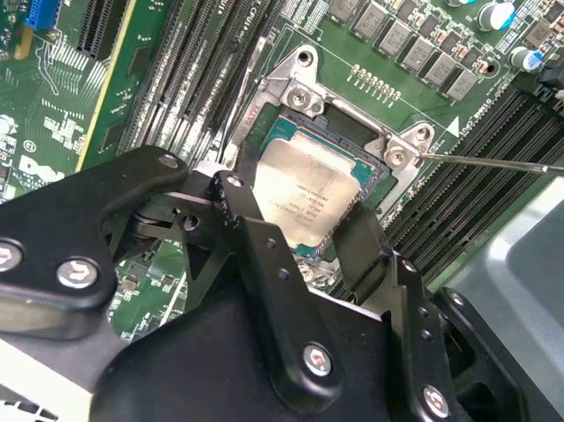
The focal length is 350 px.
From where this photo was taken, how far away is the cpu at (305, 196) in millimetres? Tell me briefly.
The scene depth at the cpu at (305, 196) is 144 mm.
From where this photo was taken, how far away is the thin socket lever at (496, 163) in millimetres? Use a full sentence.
The scene depth at the thin socket lever at (496, 163) is 111 mm.
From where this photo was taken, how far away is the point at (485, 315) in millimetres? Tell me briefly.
The scene depth at the point at (485, 315) is 155 mm.
